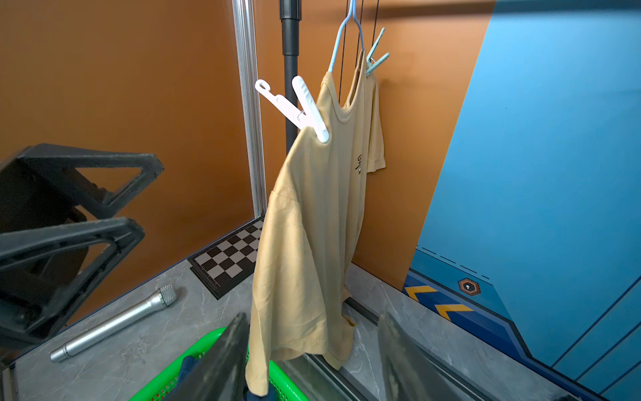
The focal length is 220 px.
1. Find the real distance, not the image one, between point 444,292 and point 520,20. Answer in a sentence.
Going straight from point 444,292 to point 520,20 covers 0.547 m.
2. Which one is less deep in the scene, point 94,225 or point 552,305? Answer in a sentence.
Comparing point 94,225 with point 552,305, the nearer to the camera is point 94,225.
3. How much is the distance from point 425,246 to point 314,371? Answer in a sentence.
The distance of point 425,246 from point 314,371 is about 0.380 m.
4. How far is point 94,225 away from point 552,305? Answer in a sentence.
The direct distance between point 94,225 and point 552,305 works out to 0.713 m.
5. Say which is more distant from the camera: point 259,309 or point 425,246. Answer in a sentence.
Between point 425,246 and point 259,309, the one that lies farther from the camera is point 425,246.
